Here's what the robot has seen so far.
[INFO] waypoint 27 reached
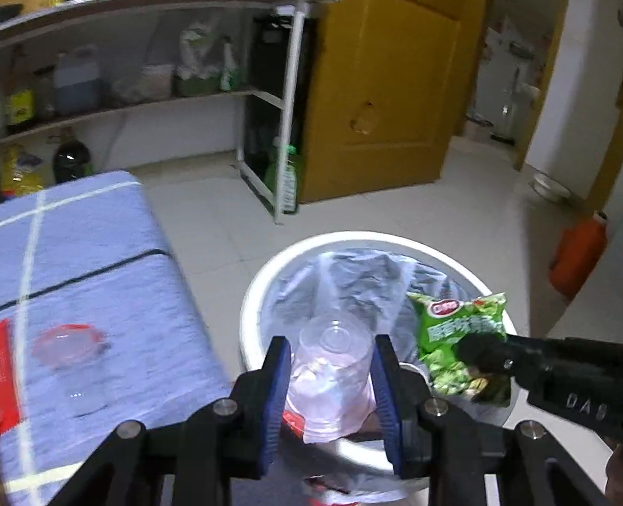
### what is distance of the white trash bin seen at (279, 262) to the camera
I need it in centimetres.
29.3 centimetres

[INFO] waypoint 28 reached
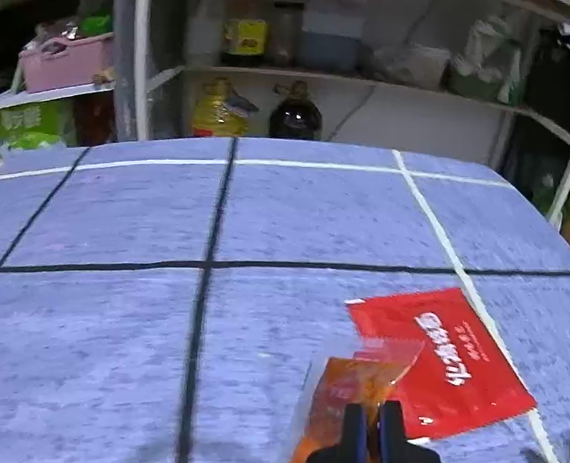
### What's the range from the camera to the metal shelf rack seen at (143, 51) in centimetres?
73.9 centimetres

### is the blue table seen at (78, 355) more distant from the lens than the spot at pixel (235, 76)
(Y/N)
N

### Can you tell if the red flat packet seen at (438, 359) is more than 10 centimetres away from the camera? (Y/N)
Y

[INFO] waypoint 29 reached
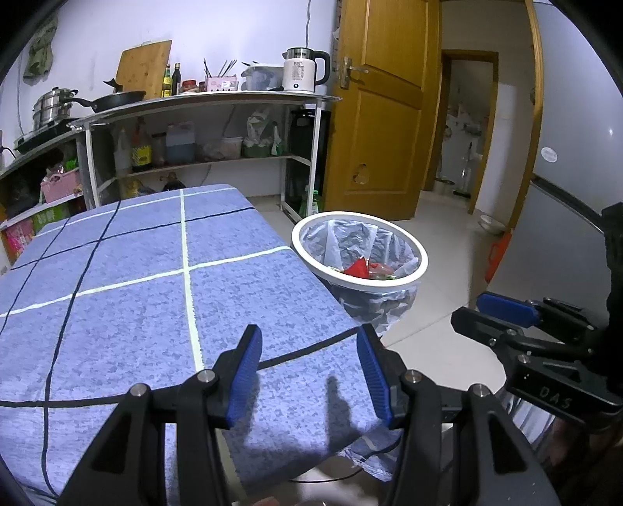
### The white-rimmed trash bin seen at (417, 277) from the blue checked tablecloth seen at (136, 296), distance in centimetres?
37.0 centimetres

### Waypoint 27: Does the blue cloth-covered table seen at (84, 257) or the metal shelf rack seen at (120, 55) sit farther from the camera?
The metal shelf rack

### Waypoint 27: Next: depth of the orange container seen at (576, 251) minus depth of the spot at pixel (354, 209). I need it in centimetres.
-38.3 centimetres

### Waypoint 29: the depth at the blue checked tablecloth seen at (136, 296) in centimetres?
21.4 centimetres

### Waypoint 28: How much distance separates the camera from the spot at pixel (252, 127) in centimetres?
117.9 centimetres

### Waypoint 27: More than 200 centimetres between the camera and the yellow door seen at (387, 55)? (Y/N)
N

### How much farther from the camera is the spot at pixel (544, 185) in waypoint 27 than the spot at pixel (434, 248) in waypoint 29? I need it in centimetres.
38.0 centimetres

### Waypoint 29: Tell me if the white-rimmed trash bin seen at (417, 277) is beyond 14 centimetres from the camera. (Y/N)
Y

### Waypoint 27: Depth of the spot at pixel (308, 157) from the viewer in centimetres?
107.0 centimetres

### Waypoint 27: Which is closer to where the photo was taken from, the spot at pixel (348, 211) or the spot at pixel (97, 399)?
The spot at pixel (97, 399)

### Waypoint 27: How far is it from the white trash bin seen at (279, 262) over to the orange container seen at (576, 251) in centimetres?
106.3 centimetres

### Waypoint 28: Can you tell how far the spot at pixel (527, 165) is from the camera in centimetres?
108.2 centimetres

